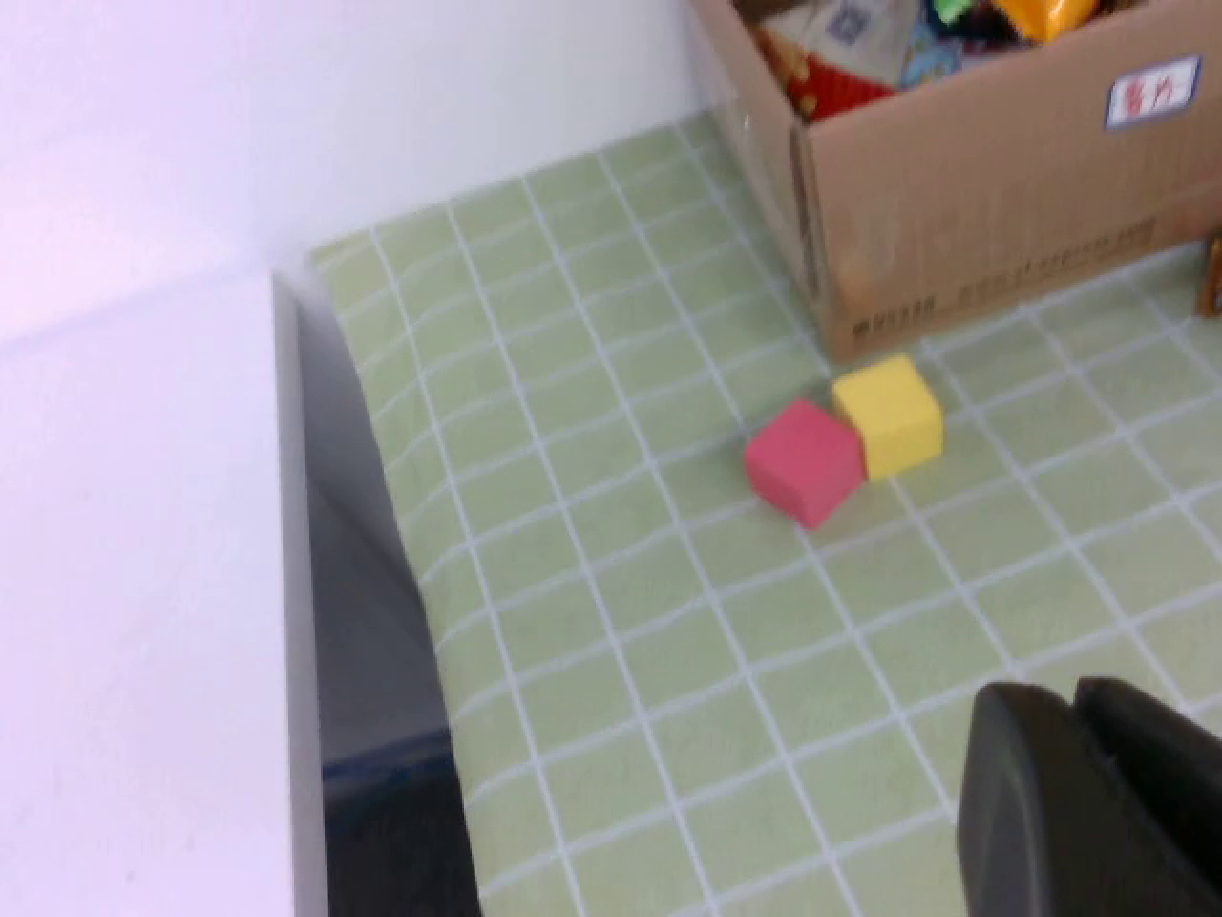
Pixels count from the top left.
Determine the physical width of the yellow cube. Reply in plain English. The estimated width of the yellow cube is 3.5 centimeters.
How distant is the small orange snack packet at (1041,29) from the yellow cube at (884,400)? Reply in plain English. From the yellow cube at (884,400) to the small orange snack packet at (1041,29) it is 15.5 centimeters.
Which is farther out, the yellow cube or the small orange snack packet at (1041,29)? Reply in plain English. Seen from the camera, of the yellow cube and the small orange snack packet at (1041,29) the further one is the yellow cube.
